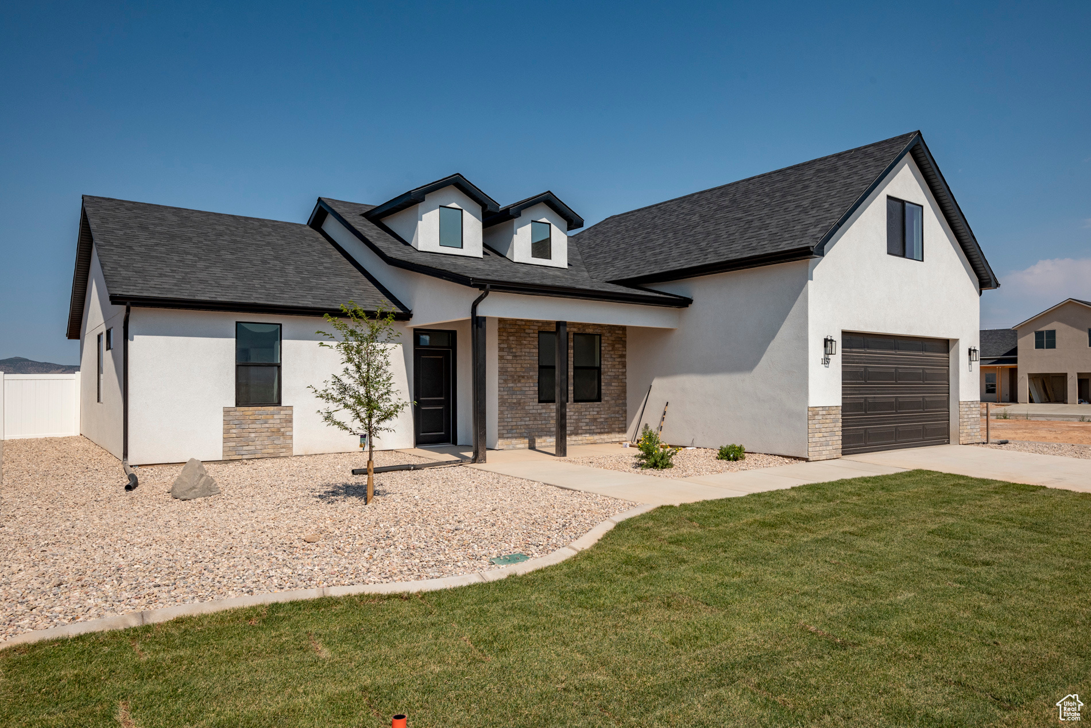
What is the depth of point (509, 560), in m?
5.95
